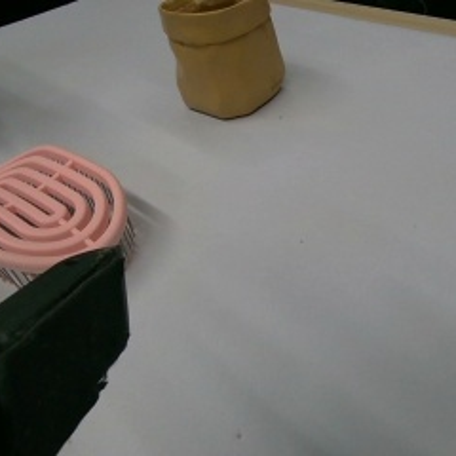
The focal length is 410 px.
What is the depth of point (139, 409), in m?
0.166
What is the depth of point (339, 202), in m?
0.238
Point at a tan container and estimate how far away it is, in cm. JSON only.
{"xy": [223, 42], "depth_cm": 26.9}
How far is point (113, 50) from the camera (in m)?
0.431
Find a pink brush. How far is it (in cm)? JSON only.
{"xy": [31, 211], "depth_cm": 20.2}
